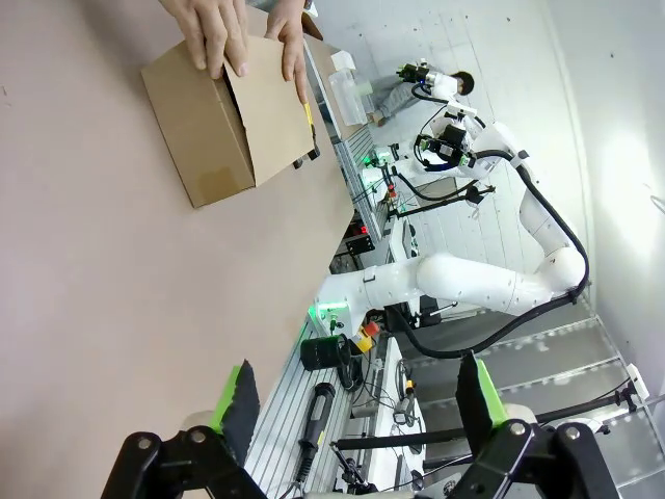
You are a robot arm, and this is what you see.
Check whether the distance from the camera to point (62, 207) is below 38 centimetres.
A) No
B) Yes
B
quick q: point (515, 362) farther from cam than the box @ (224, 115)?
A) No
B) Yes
B
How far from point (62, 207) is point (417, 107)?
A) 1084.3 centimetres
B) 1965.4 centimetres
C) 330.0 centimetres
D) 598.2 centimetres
C
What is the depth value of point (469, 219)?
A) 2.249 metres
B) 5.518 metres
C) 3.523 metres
C
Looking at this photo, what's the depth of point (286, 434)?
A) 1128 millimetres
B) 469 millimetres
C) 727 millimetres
C
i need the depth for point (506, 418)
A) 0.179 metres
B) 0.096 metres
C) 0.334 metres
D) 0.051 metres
B
